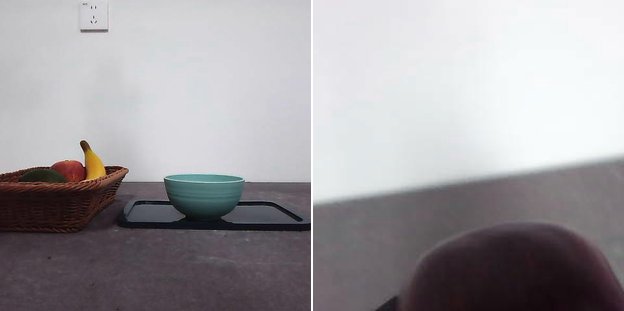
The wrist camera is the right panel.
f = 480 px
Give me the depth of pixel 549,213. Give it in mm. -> Roughly 687 mm from the viewpoint.
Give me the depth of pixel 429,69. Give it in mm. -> Roughly 574 mm from the viewpoint.
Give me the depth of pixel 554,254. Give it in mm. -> Roughly 99 mm from the viewpoint.
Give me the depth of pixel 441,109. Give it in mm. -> Roughly 620 mm from the viewpoint.
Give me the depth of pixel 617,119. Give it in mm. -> Roughly 704 mm from the viewpoint.
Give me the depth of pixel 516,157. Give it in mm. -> Roughly 714 mm from the viewpoint.
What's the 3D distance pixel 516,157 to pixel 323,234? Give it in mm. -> It comes to 290 mm.
